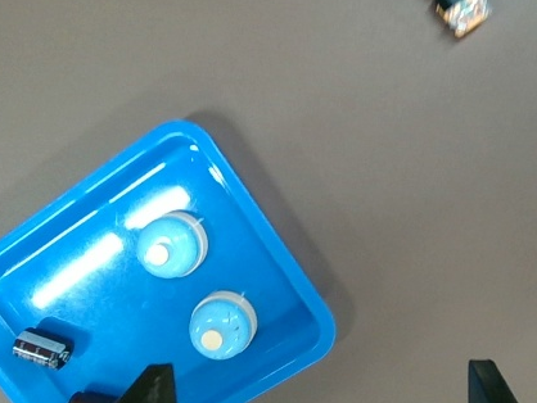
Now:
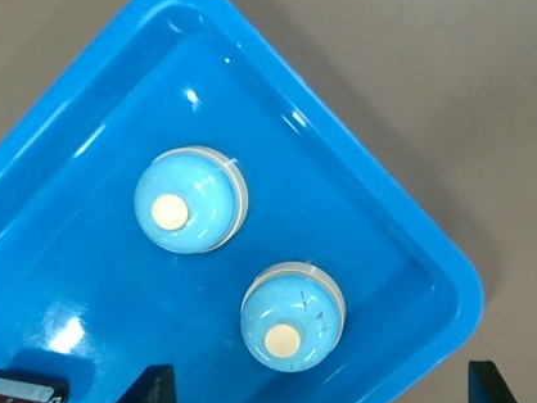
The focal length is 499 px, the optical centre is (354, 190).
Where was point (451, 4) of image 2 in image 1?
[346, 156]
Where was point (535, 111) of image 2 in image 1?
[387, 227]
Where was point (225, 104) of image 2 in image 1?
[202, 190]
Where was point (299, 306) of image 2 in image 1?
[226, 321]
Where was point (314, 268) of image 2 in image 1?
[241, 298]
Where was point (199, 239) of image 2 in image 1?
[173, 271]
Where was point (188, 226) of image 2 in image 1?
[167, 263]
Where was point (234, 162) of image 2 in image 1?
[200, 222]
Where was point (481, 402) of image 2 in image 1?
on the gripper
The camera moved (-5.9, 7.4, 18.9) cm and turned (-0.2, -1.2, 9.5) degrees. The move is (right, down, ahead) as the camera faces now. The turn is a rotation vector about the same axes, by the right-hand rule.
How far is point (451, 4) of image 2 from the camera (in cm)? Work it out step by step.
Match in image 1: (346, 156)
Lens distortion: small
Without the rotation = (346, 156) rotated by (0.2, 1.2, -9.5) degrees = (351, 155)
Shift in y = 155 - 4 = 151 px
Pixels from centre = 155 - 190 = -35 px
Depth = (focal length * move down - pixels from centre * move ahead) / shift = (499 * 7.4 - (-35) * 18.9) / 151 = (3692.6 - (-661.5)) / 151 = 4354.1 / 151 = 28.8 cm
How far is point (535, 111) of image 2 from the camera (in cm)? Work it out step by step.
Match in image 1: (387, 227)
Lens distortion: small
Without the rotation = (387, 227) rotated by (0.2, 1.2, -9.5) degrees = (403, 218)
Shift in x = 403 - 535 = -132 px
Pixels from centre = 403 - 354 = 49 px
Depth = (focal length * move right - pixels from centre * move ahead) / shift = (499 * (-5.9) - 49 * 18.9) / (-132) = (-2944.1 - 926.1) / (-132) = -3870.2 / (-132) = 29.3 cm
